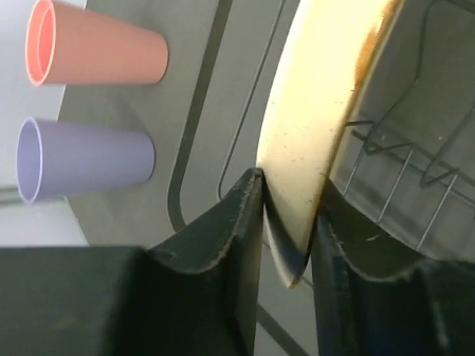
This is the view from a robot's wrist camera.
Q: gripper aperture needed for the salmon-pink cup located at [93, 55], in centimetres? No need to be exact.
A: Around 7cm across.
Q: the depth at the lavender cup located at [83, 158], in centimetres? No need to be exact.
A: Roughly 42cm.
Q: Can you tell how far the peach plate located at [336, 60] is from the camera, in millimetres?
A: The depth is 99mm.
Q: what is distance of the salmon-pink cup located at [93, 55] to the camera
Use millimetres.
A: The salmon-pink cup located at [93, 55] sits about 407mm away.
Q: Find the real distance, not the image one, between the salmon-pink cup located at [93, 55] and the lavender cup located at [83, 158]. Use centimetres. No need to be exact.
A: 11cm
